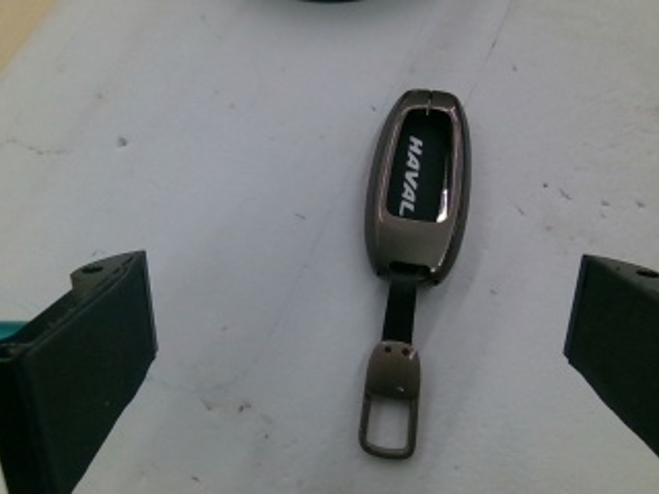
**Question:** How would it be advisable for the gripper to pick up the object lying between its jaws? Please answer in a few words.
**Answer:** Grasp gently across its narrow sides.

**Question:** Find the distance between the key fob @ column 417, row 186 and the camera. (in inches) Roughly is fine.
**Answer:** It's roughly 7 inches from the lens.

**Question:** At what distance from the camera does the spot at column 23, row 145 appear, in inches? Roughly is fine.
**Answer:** That's 9 inches.

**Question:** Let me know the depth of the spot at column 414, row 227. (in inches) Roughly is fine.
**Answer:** Looks like 7 inches.

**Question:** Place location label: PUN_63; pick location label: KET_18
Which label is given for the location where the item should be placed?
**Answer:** The label given for the place location is PUN_63.

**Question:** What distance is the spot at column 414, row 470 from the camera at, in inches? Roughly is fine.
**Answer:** Roughly 6 inches from the viewpoint.

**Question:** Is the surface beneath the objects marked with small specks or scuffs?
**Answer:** Yes, the pale surface bears several small dark specks and scuffs.

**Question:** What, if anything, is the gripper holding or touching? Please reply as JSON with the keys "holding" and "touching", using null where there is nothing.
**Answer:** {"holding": null, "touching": null}

